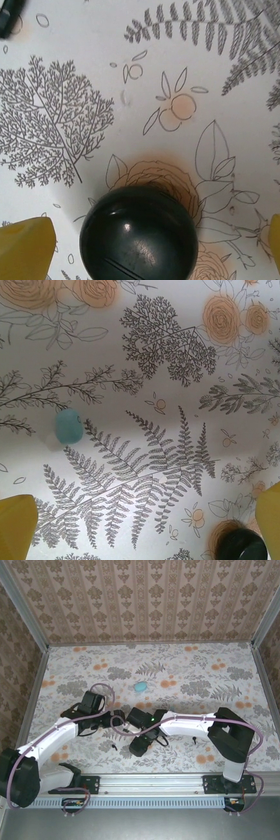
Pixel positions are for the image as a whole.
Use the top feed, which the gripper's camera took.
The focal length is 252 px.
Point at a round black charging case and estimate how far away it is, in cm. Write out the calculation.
Pixel: (138, 238)
Edges: (80, 235), (196, 235)
Span in the image = 196 - 80 = 116 px
True span ≈ 4.8 cm
Depth = focal length * true span / span in the image = 252 * 4.8 / 116 = 10.4 cm
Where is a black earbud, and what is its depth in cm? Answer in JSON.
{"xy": [6, 3], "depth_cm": 10.2}
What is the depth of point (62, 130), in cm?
11.3
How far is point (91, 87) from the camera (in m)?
0.11
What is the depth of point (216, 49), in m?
0.10
